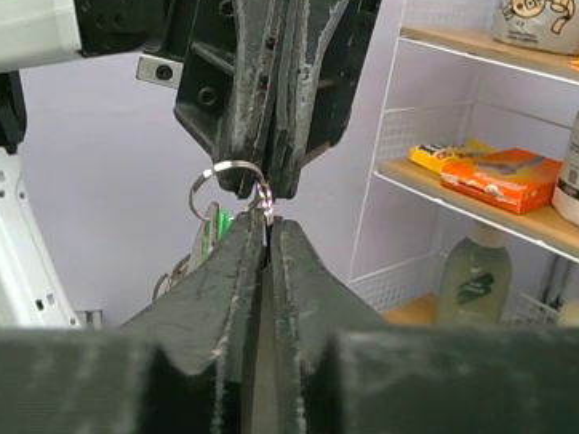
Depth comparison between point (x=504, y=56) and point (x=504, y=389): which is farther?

point (x=504, y=56)

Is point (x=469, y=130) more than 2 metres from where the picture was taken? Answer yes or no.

no

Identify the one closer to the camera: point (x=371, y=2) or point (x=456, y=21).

point (x=371, y=2)

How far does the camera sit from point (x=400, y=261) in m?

0.931 metres

